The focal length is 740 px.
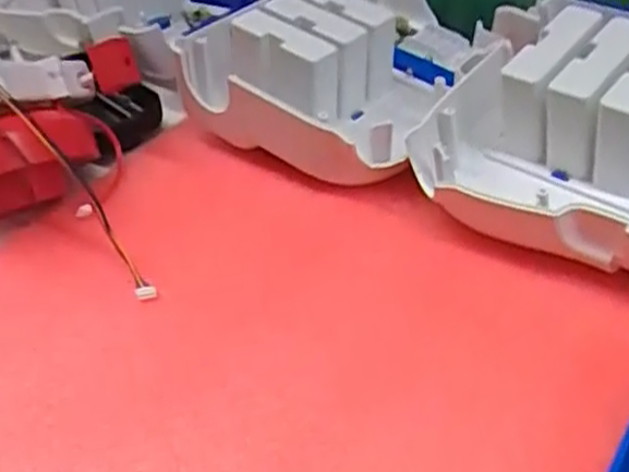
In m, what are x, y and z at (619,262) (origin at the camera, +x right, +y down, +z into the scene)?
(0.120, 0.010, 0.287)

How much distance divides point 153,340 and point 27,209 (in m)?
0.128

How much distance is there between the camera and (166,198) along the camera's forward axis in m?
0.383

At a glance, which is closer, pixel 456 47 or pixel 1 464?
pixel 1 464

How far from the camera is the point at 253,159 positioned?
40.7 centimetres

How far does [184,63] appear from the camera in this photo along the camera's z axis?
0.417 meters

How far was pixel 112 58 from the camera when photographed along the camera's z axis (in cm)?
43.3

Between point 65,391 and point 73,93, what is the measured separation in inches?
7.23

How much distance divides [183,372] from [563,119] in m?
0.195

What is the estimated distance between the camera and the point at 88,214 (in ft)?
1.258

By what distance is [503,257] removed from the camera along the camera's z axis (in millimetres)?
323

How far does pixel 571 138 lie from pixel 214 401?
190 millimetres

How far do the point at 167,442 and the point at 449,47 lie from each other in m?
0.297

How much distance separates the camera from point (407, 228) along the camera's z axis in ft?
1.124

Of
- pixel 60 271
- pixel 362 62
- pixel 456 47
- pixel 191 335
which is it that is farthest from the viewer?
pixel 456 47

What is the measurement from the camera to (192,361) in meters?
0.305

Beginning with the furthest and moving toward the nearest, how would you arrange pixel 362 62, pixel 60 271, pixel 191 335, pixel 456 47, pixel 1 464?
pixel 456 47
pixel 362 62
pixel 60 271
pixel 191 335
pixel 1 464

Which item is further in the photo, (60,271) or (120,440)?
(60,271)

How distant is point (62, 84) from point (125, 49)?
0.043 metres

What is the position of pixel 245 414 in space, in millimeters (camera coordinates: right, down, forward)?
(-26, 67, 279)

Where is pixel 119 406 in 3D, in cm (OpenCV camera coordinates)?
(-7.5, 6.6, 29.0)

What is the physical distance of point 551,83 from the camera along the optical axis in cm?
31.5

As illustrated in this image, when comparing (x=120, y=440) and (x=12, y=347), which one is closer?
(x=120, y=440)
